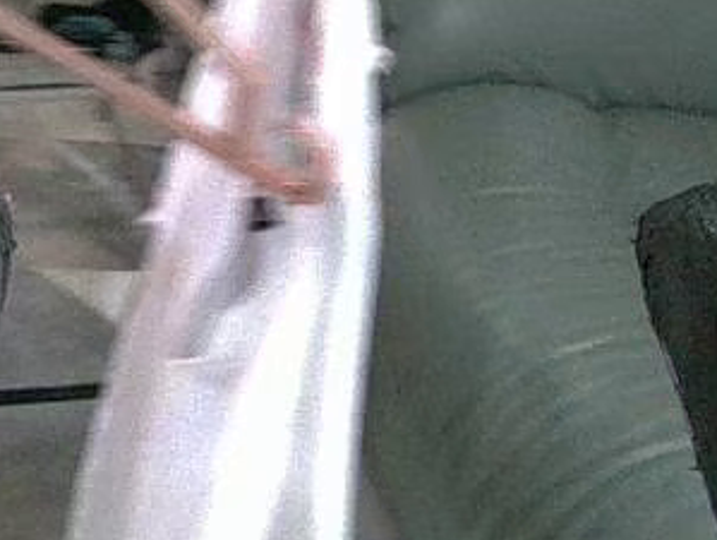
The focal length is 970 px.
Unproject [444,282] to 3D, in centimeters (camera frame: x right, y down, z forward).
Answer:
(6.3, 0.8, 74.9)

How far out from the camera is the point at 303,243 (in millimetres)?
362

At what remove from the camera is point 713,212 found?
9.4cm

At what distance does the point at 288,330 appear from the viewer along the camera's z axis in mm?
364

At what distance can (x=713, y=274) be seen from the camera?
0.300 ft

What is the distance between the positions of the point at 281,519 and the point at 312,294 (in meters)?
0.089

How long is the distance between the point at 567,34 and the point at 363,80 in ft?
1.879

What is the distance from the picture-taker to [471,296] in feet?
2.407

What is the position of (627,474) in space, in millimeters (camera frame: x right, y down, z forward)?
(161, 122, 632)

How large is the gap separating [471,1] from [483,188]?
180 millimetres

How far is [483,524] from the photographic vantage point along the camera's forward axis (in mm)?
707

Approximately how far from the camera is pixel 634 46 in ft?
3.039

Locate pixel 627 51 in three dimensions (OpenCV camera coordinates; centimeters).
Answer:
(25.0, -20.5, 92.5)

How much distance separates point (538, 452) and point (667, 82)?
461mm

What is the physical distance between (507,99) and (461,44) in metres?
0.063

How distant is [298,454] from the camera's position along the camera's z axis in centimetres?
37.0

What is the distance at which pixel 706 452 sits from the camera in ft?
0.325
